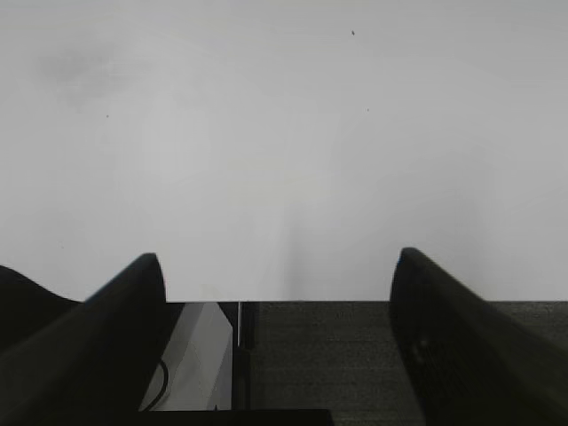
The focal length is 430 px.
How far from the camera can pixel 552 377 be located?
2.56 inches

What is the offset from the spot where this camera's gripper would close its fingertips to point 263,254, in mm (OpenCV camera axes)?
(-13, 10, 148)

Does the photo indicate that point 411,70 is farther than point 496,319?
Yes

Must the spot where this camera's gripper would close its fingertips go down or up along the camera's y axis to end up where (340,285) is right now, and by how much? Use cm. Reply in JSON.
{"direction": "down", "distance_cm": 2.9}

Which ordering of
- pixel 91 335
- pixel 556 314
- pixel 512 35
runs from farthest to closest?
1. pixel 556 314
2. pixel 512 35
3. pixel 91 335

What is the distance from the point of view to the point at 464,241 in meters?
0.265

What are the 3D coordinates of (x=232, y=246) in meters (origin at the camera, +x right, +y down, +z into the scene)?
(-0.033, 0.031, 0.268)

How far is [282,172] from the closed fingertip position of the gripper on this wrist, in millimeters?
148

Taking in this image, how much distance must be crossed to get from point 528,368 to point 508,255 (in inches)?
8.66

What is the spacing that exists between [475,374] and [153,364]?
7.6 centimetres

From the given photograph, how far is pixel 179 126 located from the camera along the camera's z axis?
0.262m

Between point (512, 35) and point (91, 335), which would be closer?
point (91, 335)

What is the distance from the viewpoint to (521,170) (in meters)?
0.260

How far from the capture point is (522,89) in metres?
0.257

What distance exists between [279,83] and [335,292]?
0.132m

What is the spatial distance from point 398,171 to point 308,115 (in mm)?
64

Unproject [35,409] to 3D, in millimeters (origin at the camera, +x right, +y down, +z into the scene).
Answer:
(-33, 28, 59)

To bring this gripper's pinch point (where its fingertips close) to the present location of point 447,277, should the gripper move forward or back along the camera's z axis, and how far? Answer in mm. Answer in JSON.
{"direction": "back", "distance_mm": 19}

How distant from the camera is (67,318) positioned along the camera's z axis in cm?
8.6

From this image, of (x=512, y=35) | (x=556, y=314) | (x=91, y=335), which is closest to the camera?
(x=91, y=335)

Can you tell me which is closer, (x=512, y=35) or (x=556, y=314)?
(x=512, y=35)

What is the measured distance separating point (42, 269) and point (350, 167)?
201 millimetres

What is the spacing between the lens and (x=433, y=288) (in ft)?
0.315

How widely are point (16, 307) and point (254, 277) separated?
152 millimetres

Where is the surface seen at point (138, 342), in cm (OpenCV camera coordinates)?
(-3.3, 3.3, 10.0)

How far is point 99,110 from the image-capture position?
26.2cm

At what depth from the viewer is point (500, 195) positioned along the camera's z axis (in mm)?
262
